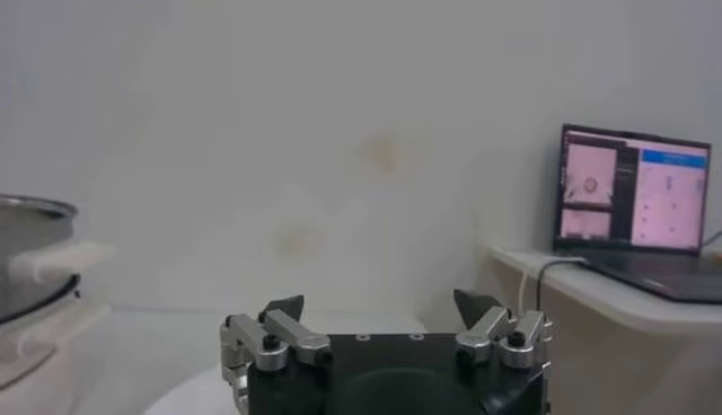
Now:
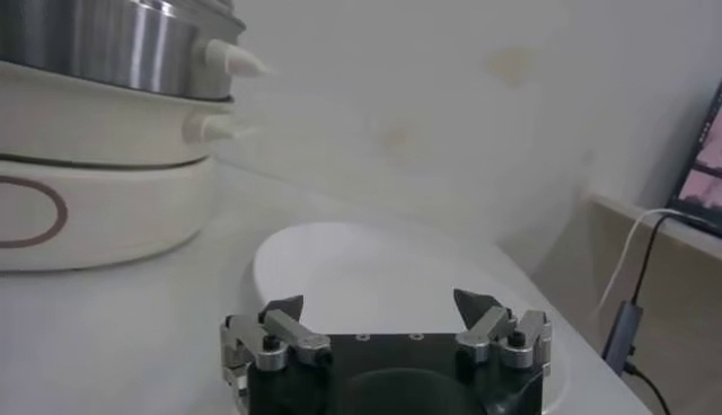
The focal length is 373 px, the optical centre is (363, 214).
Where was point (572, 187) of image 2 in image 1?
[469, 247]
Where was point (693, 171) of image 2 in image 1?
[565, 210]
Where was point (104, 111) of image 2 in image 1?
out of view
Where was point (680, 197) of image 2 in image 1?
[562, 235]
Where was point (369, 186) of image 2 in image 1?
[275, 294]
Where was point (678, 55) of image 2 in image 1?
[521, 116]
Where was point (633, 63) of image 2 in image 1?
[487, 129]
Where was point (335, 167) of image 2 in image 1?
[236, 284]
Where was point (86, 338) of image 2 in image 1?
out of view
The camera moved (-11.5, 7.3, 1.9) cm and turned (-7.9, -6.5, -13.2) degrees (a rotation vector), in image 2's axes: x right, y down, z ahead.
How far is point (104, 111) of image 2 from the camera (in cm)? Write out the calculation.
Same point in image 1: out of view, so can't triangulate
Depth ~ 25.0 cm
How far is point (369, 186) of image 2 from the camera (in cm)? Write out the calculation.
Same point in image 1: (275, 294)
Lens distortion: small
Corrected for the turn = (275, 294) rotated by (7.9, 6.5, 13.2) degrees = (310, 224)
Shift in x = 310 - 369 = -59 px
Pixels from centre = 310 - 363 = -53 px
Depth = (focal length * move right - pixels from centre * move ahead) / shift = (373 * (-11.5) - (-53) * 1.9) / (-59) = (-4289.5 - (-100.7)) / (-59) = -4188.8 / (-59) = 71.0 cm
